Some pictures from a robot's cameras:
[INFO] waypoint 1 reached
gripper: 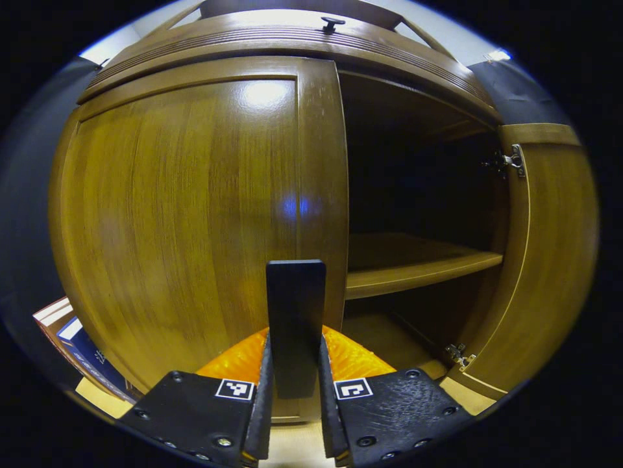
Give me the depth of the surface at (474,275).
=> 260 mm
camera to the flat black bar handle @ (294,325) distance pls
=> 107 mm
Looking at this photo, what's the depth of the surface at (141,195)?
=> 114 mm
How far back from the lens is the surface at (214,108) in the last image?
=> 110 mm
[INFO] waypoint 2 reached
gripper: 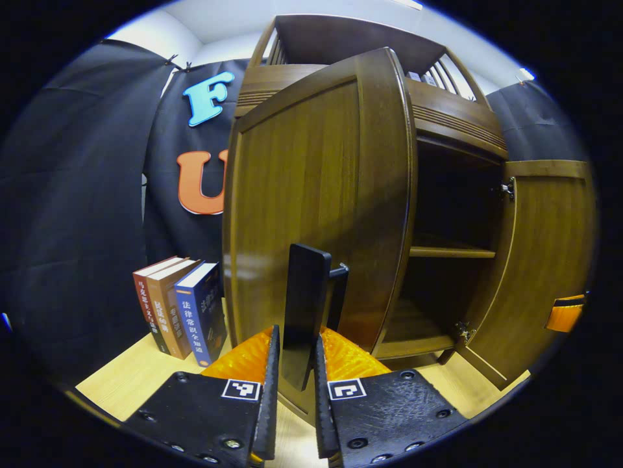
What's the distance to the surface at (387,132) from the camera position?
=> 123 mm
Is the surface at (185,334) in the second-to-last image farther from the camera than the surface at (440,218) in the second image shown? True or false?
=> false
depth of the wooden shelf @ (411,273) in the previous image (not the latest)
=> 175 mm
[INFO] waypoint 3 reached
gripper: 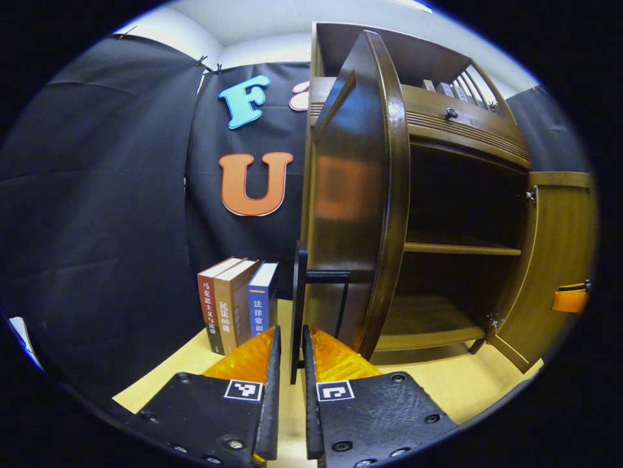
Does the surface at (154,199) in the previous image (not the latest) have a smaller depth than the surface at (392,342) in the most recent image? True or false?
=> false
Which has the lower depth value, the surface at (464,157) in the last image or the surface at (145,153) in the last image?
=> the surface at (464,157) in the last image
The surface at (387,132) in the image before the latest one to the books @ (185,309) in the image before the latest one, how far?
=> 443 mm
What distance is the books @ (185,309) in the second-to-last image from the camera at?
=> 331 mm
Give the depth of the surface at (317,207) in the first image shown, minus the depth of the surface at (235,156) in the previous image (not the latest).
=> -146 mm
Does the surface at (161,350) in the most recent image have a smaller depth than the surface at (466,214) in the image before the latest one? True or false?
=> false
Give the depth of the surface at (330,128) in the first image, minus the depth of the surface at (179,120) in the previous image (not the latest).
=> -544 mm
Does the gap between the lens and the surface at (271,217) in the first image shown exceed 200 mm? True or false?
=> false
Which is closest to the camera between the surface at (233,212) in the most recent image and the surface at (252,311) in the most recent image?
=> the surface at (252,311) in the most recent image
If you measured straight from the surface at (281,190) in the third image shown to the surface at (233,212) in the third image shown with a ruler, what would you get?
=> 229 mm
